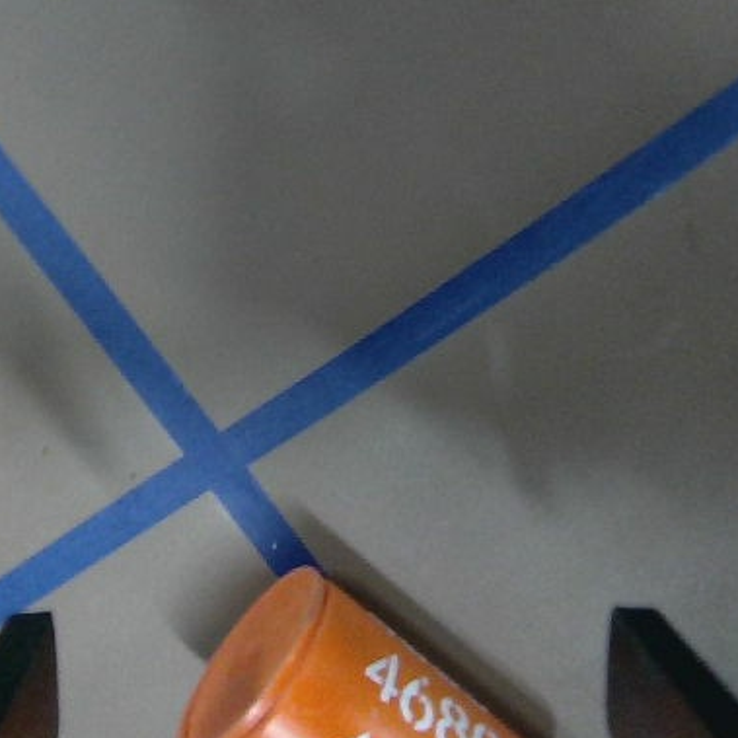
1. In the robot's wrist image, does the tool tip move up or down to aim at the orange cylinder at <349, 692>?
Down.
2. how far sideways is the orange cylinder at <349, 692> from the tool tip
0.003 m right.
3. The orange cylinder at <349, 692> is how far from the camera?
0.169 m.
